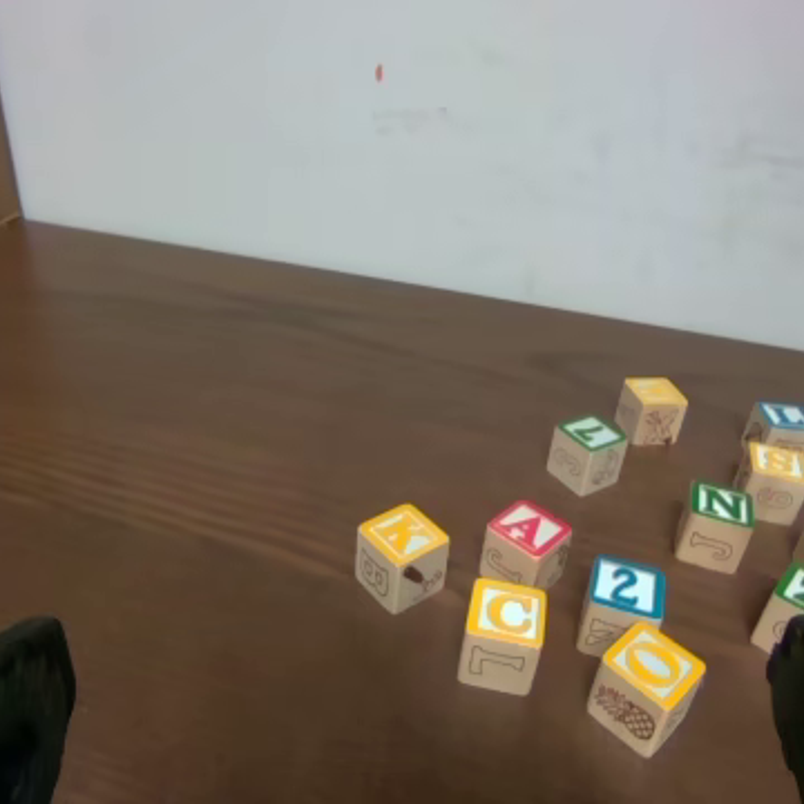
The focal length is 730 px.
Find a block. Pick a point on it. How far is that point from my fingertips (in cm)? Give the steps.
Where the fingertips would meet: pixel (409, 659), depth ≈ 9.5 cm
Block: pixel (651, 671), depth ≈ 26.5 cm
Ahead = object depth − fingertip depth = 26.5 − 9.5 = 17.0 cm
Right of the fingertips ≈ 8.7 cm
Down from the fingertips ≈ 6.5 cm
Total distance = √(ahead² + right² + down²) = √(17.0² + 8.7² + 6.5²) = 20.2 cm
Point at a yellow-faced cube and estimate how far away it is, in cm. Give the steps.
Location: (651, 412)
Opposite edges: (617, 412), (686, 412)
Size in the image = 686 − 617 = 69 px
Real size ≈ 4.1 cm
Depth = focal length × real size / size in the image = 730 × 4.1 / 69 = 43.4 cm
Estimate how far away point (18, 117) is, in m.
0.653
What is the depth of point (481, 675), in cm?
28.5
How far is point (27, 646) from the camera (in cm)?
8.5
